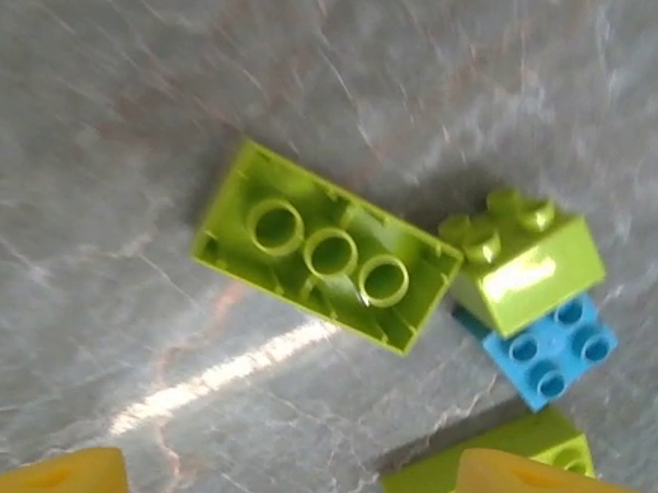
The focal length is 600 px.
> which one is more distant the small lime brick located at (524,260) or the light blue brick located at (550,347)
The light blue brick.
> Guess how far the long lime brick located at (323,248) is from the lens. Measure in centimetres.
About 15.4 cm.
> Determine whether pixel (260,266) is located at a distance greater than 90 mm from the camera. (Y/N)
Y.
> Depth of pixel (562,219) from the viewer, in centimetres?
About 15.4 cm.
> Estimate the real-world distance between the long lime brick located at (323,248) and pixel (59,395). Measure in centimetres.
About 8.9 cm.
